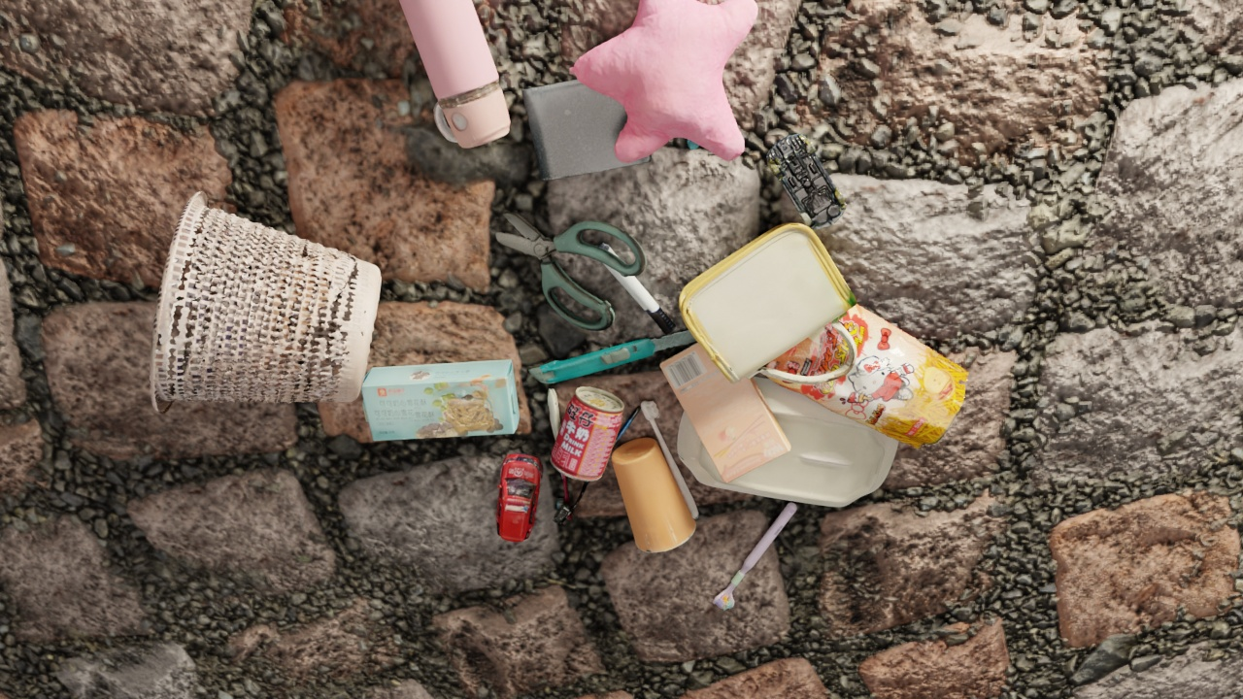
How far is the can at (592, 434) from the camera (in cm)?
104.0
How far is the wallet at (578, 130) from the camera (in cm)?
91.6
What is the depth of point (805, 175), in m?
0.91
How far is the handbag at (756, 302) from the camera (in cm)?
96.3
